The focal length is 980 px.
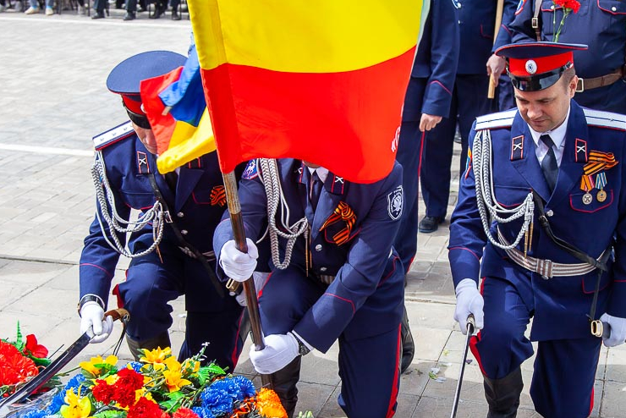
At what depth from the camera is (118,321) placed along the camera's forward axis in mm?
5322

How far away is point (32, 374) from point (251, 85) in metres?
1.57

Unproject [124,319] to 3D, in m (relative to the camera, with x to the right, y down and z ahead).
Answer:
(-0.80, 0.47, 4.19)

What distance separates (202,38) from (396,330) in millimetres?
2041

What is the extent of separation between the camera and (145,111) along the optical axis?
151 inches

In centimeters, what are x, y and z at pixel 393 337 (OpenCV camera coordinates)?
(36, 56, 427)

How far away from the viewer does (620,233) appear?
4.07 metres

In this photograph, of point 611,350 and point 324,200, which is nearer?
point 324,200

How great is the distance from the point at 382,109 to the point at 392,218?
1029mm

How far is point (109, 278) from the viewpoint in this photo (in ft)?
14.2

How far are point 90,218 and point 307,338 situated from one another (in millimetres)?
3810

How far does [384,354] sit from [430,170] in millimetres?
2963

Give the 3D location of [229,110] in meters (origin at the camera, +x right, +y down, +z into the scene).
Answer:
(-0.23, -0.28, 2.78)

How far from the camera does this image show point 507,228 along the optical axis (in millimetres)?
4122

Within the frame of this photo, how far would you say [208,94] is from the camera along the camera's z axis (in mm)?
2714

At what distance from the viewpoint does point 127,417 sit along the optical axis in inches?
122

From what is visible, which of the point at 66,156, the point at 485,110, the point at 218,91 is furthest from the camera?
the point at 66,156

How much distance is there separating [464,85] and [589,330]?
11.0 feet

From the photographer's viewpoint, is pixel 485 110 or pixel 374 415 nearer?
pixel 374 415

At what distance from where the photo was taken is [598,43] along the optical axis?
19.1ft

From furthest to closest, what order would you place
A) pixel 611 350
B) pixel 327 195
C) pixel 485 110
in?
pixel 485 110 > pixel 611 350 > pixel 327 195

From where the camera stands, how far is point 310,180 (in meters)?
4.06

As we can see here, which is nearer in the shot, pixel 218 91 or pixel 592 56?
pixel 218 91
